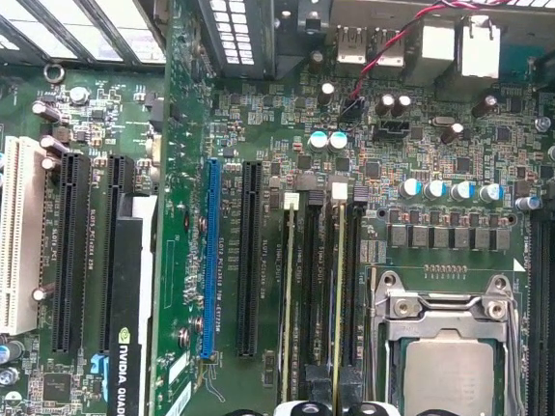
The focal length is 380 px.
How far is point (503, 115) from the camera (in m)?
0.195
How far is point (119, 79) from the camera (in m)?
0.183
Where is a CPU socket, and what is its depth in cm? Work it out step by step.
Pixel: (446, 343)
Edges: (369, 350), (518, 356)
Size in pixels = sqrt((518 - 369)^2 + (356 - 350)^2) = 149 px
Physical size: about 7.5 cm
Depth = focal length * physical size / size in pixels = 380 * 7.5 / 149 = 19.1 cm
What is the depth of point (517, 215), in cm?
19.4
